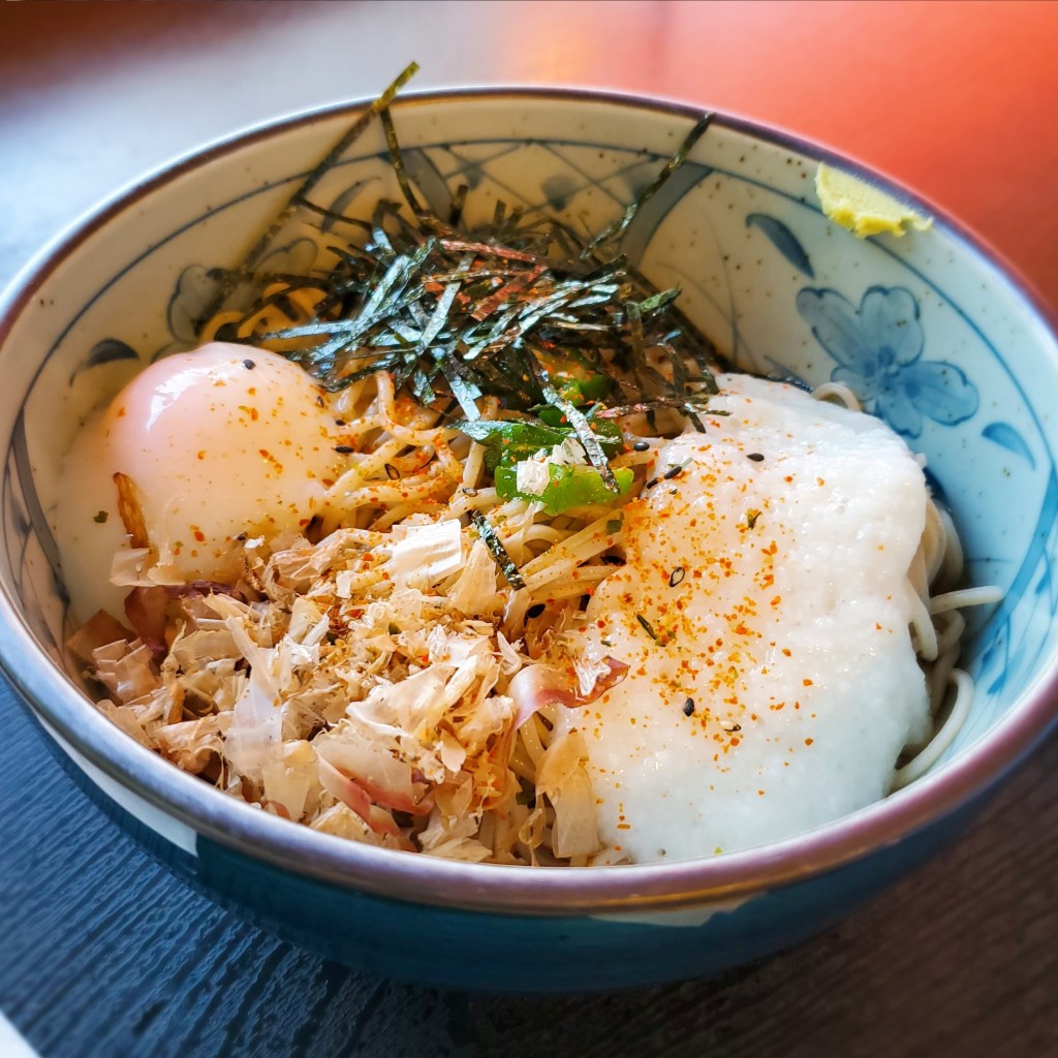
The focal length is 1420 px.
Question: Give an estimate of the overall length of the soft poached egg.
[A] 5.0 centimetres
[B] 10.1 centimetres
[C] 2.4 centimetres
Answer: A

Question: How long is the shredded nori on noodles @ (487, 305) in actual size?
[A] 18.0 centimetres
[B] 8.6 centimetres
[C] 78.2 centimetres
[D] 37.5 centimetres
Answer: B

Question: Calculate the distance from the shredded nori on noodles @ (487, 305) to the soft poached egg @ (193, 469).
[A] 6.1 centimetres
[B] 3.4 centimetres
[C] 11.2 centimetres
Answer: A

